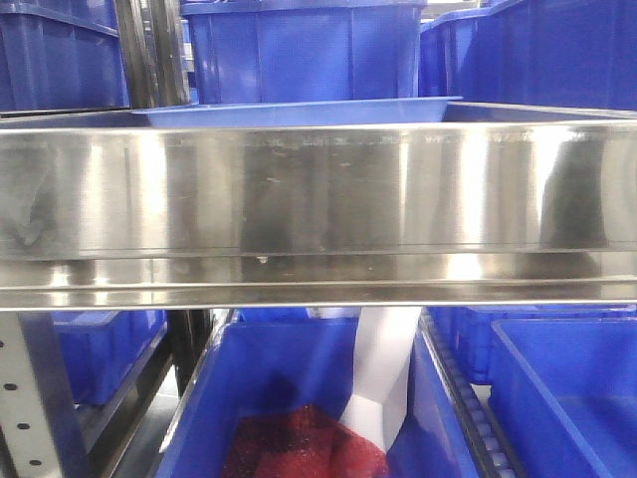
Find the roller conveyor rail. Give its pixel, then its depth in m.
(462, 394), 0.977 m
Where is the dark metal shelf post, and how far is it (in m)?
(150, 31), 0.955 m
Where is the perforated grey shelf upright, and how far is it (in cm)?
(31, 349), 45.4 cm
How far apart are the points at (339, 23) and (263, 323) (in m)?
0.52
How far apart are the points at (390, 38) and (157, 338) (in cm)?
85.3
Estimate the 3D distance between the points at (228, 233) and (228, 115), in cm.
26.1
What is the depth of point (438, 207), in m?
0.26
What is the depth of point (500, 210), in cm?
25.9
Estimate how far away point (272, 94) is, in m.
0.74
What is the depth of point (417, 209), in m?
0.26
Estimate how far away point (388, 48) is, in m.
0.72
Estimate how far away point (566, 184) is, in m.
0.26
